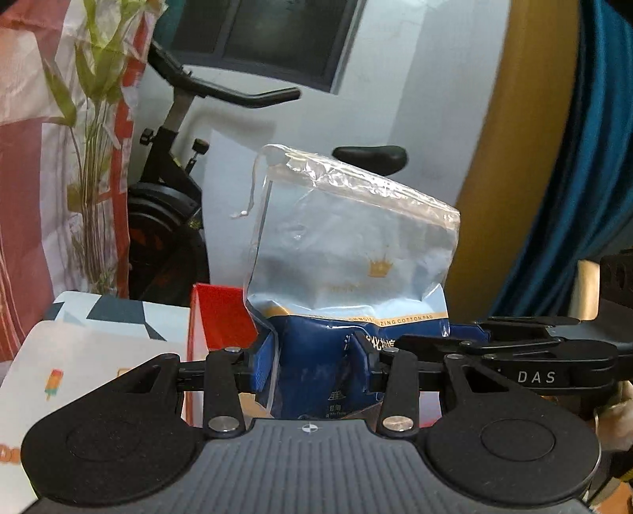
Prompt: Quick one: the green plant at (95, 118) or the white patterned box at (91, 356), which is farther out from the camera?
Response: The green plant

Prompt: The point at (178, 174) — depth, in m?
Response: 0.80 m

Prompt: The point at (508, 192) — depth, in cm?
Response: 68 cm

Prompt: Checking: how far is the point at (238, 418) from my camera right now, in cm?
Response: 6 cm

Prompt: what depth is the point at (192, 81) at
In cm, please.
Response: 53 cm

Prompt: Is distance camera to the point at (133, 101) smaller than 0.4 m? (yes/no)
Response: No

